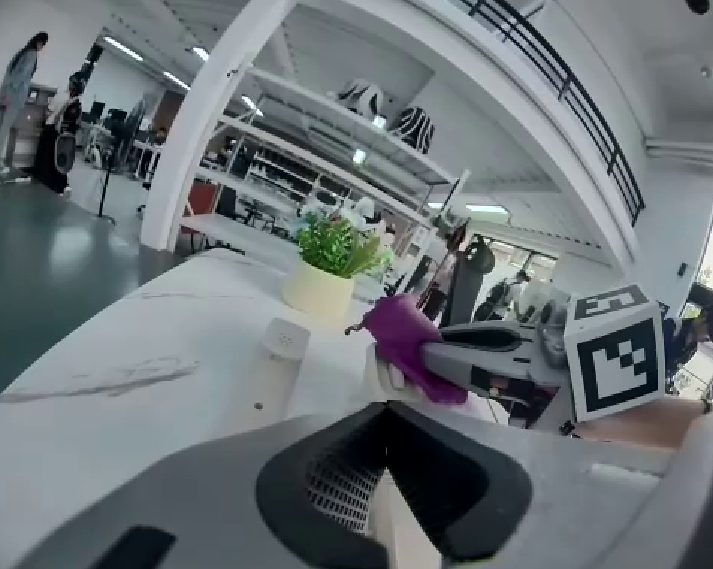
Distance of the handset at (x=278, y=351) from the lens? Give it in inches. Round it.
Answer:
8
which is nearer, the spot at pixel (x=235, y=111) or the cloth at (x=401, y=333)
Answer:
cloth at (x=401, y=333)
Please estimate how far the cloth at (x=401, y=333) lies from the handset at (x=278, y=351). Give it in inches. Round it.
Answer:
5
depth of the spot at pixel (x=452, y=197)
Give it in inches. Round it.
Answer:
66
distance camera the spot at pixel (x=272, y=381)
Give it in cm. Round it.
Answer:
18
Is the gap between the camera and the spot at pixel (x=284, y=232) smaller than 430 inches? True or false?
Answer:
true
